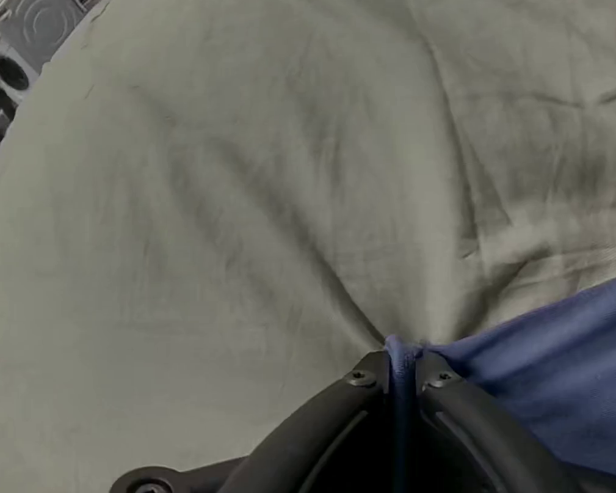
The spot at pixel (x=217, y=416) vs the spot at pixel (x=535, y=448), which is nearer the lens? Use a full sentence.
Comparing the spot at pixel (x=217, y=416) and the spot at pixel (x=535, y=448), the smaller distance from the camera belongs to the spot at pixel (x=535, y=448).
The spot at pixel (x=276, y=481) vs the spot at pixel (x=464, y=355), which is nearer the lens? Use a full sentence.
Comparing the spot at pixel (x=276, y=481) and the spot at pixel (x=464, y=355), the smaller distance from the camera belongs to the spot at pixel (x=276, y=481).
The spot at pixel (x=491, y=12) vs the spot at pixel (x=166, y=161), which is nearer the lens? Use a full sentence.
Comparing the spot at pixel (x=491, y=12) and the spot at pixel (x=166, y=161), the smaller distance from the camera belongs to the spot at pixel (x=491, y=12).
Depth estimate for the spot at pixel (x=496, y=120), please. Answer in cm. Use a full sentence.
The spot at pixel (x=496, y=120) lies at roughly 9.9 centimetres from the camera.
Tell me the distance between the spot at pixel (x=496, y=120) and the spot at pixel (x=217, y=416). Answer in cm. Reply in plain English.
Straight-line distance, the spot at pixel (x=496, y=120) to the spot at pixel (x=217, y=416): 14.0 centimetres.
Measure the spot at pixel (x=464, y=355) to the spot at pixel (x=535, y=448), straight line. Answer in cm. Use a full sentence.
The straight-line distance between the spot at pixel (x=464, y=355) and the spot at pixel (x=535, y=448) is 3.8 centimetres.
